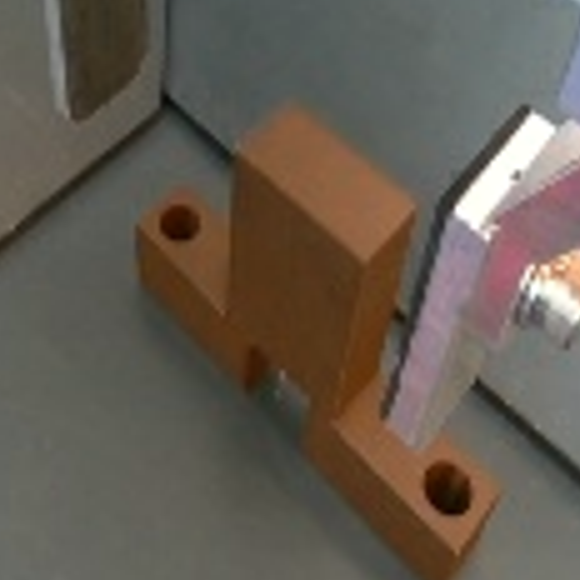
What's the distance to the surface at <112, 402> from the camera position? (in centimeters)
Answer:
34.5cm or so.
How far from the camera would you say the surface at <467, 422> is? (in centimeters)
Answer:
The depth is 36.0cm.
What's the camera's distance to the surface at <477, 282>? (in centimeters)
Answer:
Its depth is about 11.5cm.
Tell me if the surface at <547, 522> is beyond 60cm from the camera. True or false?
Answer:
false
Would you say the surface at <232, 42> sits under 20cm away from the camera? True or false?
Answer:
false
